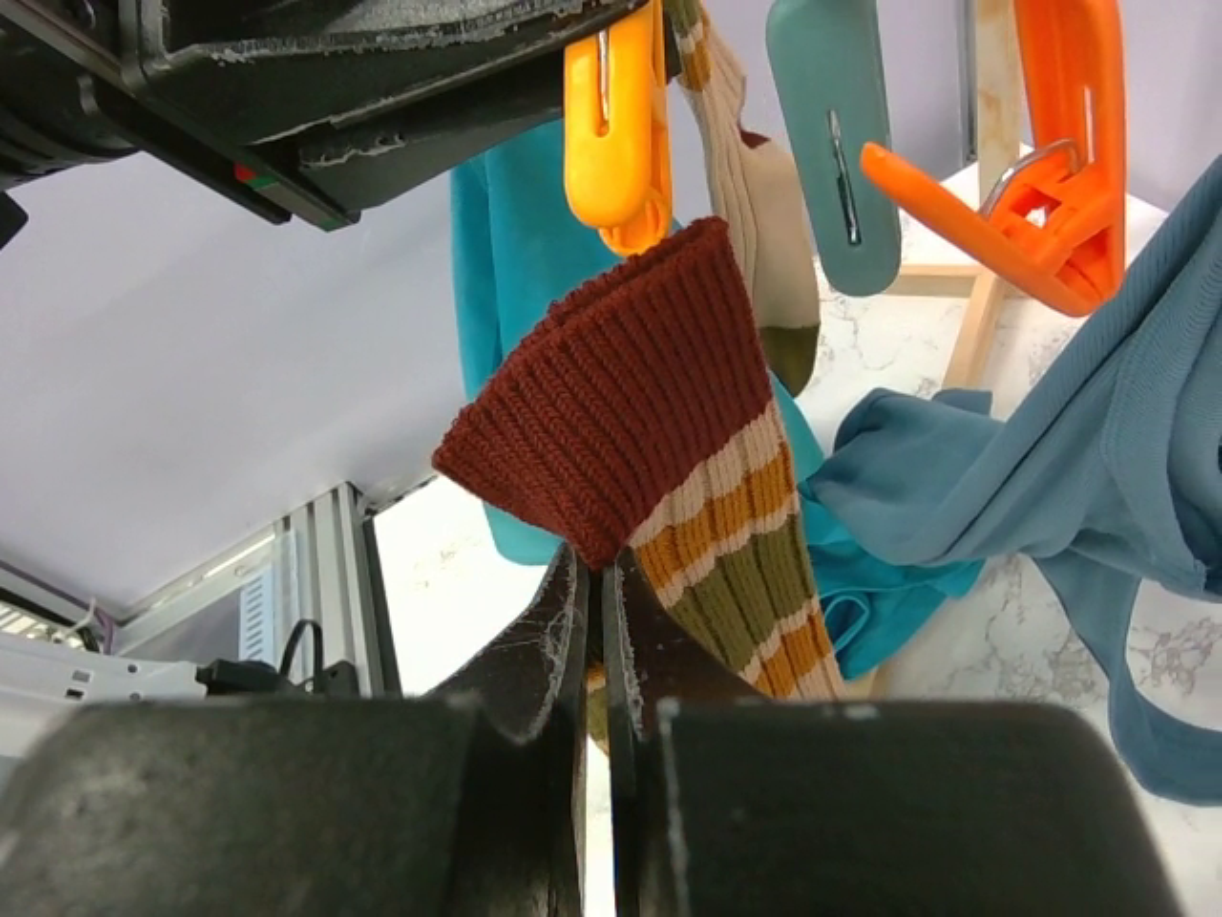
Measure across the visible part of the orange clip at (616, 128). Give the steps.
True size ≈ 1.7 cm
Edge pixels: (564, 128), (667, 128)
Apparent size = 667 − 564 = 103 px
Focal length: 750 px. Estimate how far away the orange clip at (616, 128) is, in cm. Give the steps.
Distance from the camera = focal length × true size / apparent size = 750 × 1.7 / 103 = 12.4 cm
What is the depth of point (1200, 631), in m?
0.402
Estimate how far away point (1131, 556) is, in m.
0.292
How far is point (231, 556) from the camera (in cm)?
77.1
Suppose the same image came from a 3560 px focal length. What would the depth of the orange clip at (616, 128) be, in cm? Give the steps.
Distance from the camera = focal length × true size / apparent size = 3560 × 1.7 / 103 = 58.8 cm
